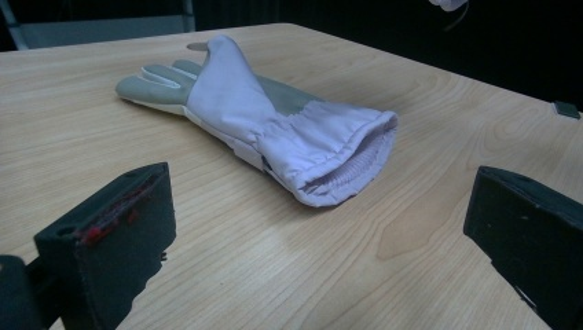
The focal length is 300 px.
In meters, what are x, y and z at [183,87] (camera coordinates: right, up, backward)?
(-0.093, 0.067, -0.255)

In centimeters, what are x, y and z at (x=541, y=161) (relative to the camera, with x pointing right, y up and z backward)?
(21.1, 0.3, -25.0)

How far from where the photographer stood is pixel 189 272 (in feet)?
0.47

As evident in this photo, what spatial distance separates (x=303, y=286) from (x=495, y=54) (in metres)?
0.52

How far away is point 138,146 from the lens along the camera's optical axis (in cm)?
22.5

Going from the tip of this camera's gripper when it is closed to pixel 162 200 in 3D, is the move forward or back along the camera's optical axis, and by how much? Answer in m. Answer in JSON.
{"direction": "back", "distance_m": 0.037}

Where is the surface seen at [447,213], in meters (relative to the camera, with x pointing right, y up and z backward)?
(0.100, -0.031, -0.191)

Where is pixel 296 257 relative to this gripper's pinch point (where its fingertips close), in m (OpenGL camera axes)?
(-0.007, -0.041, -0.042)

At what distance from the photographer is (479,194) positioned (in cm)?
8.4

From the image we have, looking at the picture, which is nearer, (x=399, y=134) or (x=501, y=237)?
(x=501, y=237)

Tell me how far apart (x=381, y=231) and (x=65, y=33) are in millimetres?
1696

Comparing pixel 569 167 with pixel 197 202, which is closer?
pixel 197 202

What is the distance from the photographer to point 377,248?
165 mm

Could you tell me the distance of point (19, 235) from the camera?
0.498ft

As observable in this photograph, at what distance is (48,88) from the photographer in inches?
11.45

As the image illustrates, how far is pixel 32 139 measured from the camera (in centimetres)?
22.0

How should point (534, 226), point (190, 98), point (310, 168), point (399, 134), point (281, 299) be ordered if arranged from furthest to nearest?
point (399, 134) > point (190, 98) > point (310, 168) > point (281, 299) > point (534, 226)

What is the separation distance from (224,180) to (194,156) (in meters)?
0.04

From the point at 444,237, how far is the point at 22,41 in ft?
5.63

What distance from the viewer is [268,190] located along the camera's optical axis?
0.647 ft

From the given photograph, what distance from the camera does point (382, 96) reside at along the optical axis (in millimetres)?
342

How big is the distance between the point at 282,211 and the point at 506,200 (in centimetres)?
12.5

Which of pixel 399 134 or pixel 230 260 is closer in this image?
pixel 230 260

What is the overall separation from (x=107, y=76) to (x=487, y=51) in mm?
549

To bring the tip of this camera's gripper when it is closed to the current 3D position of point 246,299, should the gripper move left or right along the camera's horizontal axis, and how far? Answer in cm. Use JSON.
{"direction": "left", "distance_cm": 3.0}

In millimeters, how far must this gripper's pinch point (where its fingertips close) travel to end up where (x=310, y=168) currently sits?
57

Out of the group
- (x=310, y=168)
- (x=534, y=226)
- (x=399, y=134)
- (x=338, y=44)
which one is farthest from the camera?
(x=338, y=44)
